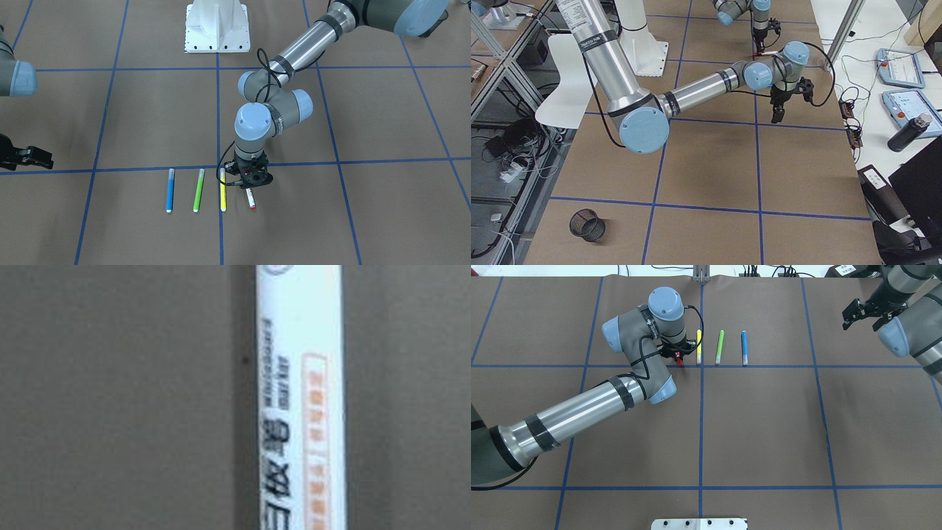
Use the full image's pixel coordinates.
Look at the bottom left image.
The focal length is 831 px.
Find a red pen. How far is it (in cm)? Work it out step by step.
Location: (301, 452)
Endpoints: (261, 439), (345, 438)
Size in the image = sqrt((345 - 261)^2 + (439 - 438)^2) = 84 px
True size: about 1.4 cm
Distance from the camera = focal length * true size / size in the image = 831 * 1.4 / 84 = 13.8 cm
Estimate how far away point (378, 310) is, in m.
0.16
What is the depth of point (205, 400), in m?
0.16
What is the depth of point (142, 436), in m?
0.16
